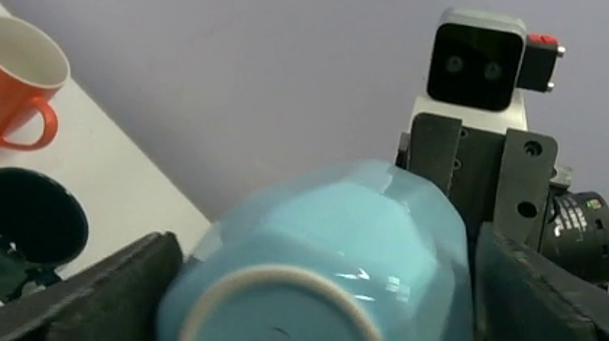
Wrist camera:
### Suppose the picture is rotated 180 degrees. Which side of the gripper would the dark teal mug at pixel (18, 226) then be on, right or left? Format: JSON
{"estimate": "right"}

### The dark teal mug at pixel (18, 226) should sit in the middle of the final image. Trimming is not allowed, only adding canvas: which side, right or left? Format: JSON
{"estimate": "left"}

